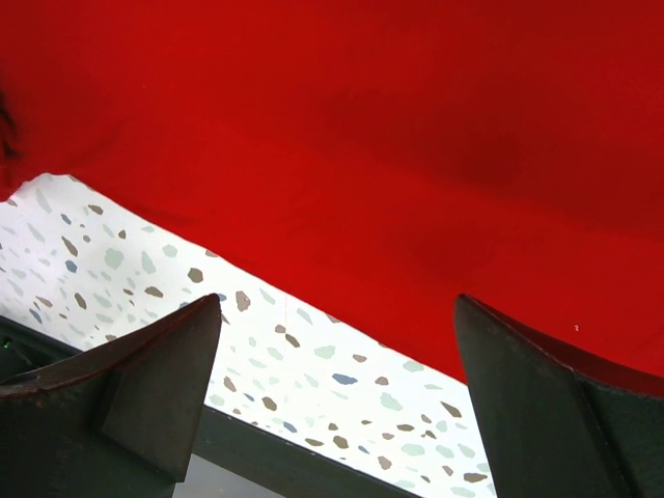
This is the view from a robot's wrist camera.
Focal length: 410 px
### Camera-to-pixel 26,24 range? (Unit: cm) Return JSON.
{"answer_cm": 22.1}

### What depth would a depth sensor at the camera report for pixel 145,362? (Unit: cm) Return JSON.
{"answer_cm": 9.1}

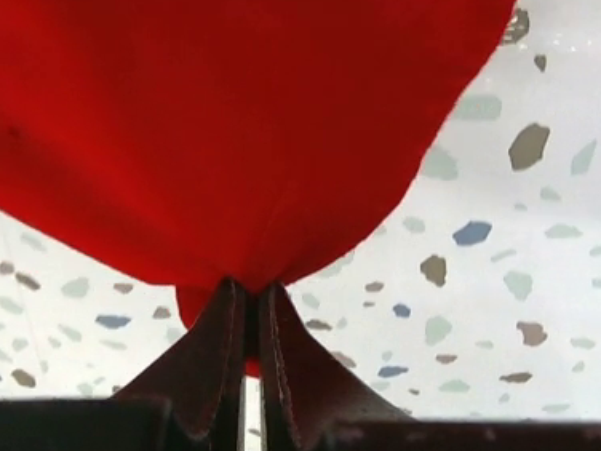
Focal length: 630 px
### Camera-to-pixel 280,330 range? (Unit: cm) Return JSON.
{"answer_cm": 10.7}

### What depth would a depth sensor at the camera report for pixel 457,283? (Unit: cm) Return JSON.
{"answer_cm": 28.3}

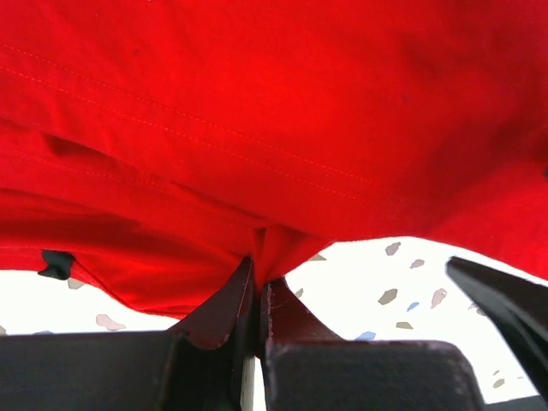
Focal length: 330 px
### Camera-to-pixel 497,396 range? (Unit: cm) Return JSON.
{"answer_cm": 32.6}

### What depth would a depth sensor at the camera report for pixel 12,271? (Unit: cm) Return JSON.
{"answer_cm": 17.4}

